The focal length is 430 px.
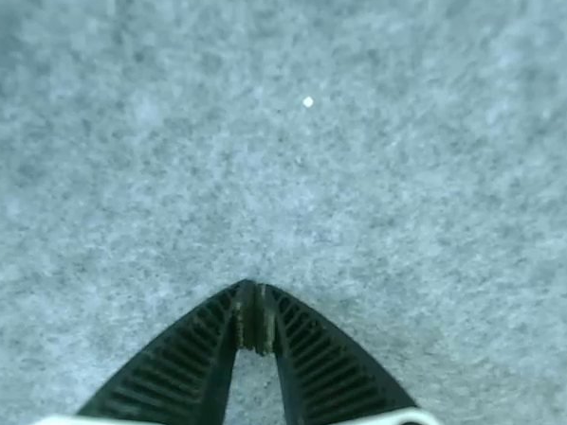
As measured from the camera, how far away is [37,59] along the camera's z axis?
94 millimetres

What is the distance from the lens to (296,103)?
95 mm

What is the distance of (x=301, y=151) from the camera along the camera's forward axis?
0.099 metres

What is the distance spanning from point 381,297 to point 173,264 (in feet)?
0.185

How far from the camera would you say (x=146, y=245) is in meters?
0.112

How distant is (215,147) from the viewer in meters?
0.100

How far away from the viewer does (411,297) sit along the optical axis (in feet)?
0.377

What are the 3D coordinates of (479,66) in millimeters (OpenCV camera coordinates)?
(42, -31, 91)

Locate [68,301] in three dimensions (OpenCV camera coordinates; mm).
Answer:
(-59, 25, 119)

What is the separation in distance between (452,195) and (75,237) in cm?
9.6

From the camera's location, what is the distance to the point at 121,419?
0.073 metres

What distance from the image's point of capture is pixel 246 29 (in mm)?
89

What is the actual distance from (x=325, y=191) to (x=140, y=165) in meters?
0.045

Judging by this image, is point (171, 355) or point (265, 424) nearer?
point (171, 355)

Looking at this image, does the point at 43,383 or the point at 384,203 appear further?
the point at 43,383

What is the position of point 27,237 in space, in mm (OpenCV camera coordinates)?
(-66, 6, 111)

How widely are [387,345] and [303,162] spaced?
0.059 metres

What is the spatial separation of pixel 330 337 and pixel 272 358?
0.035 metres

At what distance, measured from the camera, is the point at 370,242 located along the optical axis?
4.29 inches

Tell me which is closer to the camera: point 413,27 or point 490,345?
point 413,27

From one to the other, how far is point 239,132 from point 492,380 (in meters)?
0.102
